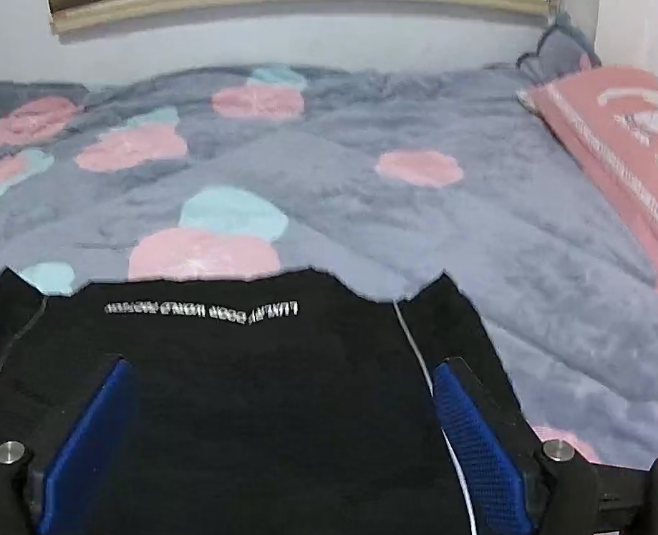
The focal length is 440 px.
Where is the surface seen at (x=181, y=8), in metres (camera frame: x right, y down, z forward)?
(-0.361, -0.652, 0.927)

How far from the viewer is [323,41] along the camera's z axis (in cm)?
105.8

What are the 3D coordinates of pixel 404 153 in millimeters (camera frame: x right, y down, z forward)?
(146, -213, 808)

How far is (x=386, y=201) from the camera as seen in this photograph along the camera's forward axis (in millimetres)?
680

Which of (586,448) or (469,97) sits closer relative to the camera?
(586,448)

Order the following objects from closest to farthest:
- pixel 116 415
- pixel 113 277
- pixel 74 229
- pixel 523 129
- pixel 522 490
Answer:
1. pixel 522 490
2. pixel 116 415
3. pixel 113 277
4. pixel 74 229
5. pixel 523 129

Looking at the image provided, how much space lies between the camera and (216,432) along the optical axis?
282 millimetres

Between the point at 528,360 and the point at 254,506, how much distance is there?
32.8 centimetres

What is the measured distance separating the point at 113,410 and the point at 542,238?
25.40 inches

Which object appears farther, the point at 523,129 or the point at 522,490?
the point at 523,129

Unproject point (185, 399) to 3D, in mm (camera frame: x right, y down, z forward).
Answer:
(-101, 96, 297)

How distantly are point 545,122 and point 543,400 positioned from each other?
74.9 cm

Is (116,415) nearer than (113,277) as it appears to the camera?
Yes

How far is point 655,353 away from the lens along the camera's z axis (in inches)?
17.01

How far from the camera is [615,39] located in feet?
2.873

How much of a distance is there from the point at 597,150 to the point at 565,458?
33.73 inches

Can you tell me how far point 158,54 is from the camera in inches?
40.54

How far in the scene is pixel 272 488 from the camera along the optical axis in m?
0.262

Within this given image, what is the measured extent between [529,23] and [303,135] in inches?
30.73

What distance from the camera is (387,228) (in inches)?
24.89

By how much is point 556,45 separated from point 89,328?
1.212 m

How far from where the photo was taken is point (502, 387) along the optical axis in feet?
1.104

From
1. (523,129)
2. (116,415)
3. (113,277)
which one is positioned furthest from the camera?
(523,129)
